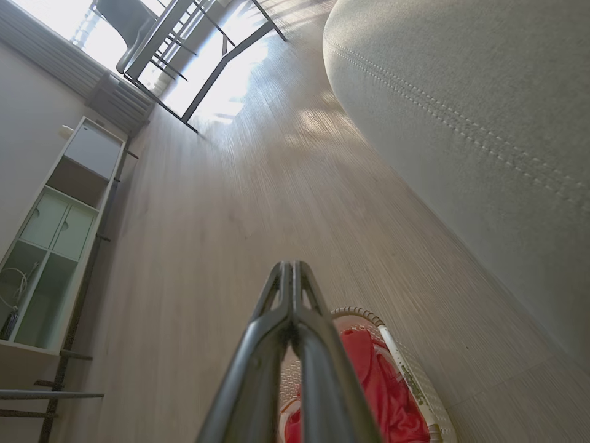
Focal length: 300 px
- Checking: how far is the surface at <536, 394> from the surface at <129, 186>? (in m) Number only.
= 2.73
- What's the distance from my viewpoint to the surface at <350, 16>? (in m) Number only.
= 0.37
- Along the viewing direction, how far away is the surface at <129, 186>? (in m) Number only.
= 2.46
- How much farther from the viewer is the surface at <156, 139> than the surface at <295, 82>? (in m) Number only.
= 1.38
- Ranking the surface at <118, 123> and the surface at <192, 300> by distance from the camera, which comes out farther?
= surface at <118, 123>
